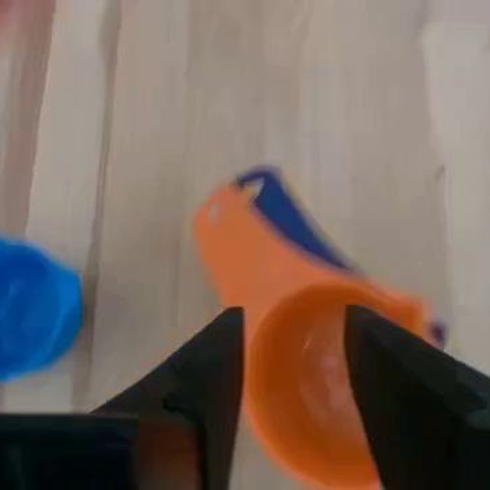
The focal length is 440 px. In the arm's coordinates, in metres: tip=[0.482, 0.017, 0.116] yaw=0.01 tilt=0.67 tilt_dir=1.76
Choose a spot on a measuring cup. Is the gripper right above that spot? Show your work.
Measuring cup: pixel (294, 291)
Where the gripper would land: (302, 349)
Offset right in the image ≈ -0.002 m
Offset up in the image ≈ 0.020 m
Image right, in the arm's axes = (cos(yaw), sin(yaw)) = (cos(0.01), sin(0.01)) = (1.000, 0.010)
Image up, in the arm's axes = (-sin(yaw), cos(yaw)) = (-0.010, 1.000)
Move = offset right × image right + offset up × image up = -0.002 × (1.000, 0.010) + 0.020 × (-0.010, 1.000) = (-0.002, 0.020) m
New position = tip + move = (0.482, 0.017) + (-0.002, 0.020) = (0.480, 0.037) m
Length of the move = √((-0.002)² + 0.020²) = 0.02010 m
Lined up (within 0.02 m)? 0.02010 ≥ 0.02, so no
